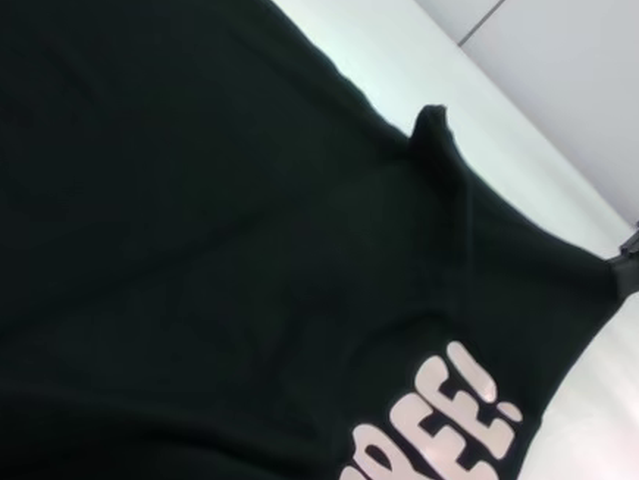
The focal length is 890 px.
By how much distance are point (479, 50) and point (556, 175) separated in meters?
0.18

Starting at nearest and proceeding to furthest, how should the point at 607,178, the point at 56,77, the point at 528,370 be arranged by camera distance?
the point at 56,77 < the point at 528,370 < the point at 607,178

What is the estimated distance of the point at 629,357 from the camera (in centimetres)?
63.2

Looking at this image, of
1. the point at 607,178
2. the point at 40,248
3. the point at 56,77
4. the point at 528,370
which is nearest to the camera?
the point at 40,248

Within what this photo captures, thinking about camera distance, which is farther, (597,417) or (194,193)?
(597,417)

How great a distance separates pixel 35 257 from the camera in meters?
0.32

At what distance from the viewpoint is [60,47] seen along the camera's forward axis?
16.29 inches

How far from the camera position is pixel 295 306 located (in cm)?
40.6

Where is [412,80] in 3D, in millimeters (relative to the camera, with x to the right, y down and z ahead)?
(77, -134, 743)

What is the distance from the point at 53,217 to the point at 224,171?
11.1 cm

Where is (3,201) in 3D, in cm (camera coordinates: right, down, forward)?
(-11.7, -1.4, 33.2)

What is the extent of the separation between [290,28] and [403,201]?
14.4cm

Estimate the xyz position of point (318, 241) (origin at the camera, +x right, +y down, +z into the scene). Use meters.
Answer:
(-0.001, 0.001, 0.449)

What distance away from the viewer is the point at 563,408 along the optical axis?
1.674ft

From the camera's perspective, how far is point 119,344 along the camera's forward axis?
12.79 inches

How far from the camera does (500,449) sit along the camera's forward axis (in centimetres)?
43.0

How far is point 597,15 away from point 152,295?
67.5 cm

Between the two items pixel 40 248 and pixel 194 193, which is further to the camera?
pixel 194 193

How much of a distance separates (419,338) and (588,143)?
0.54m

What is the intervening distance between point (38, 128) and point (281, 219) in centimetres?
12.7

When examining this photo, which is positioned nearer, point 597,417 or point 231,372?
point 231,372

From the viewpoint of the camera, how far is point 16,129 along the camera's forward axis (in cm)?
36.2

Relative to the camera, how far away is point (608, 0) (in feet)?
2.87
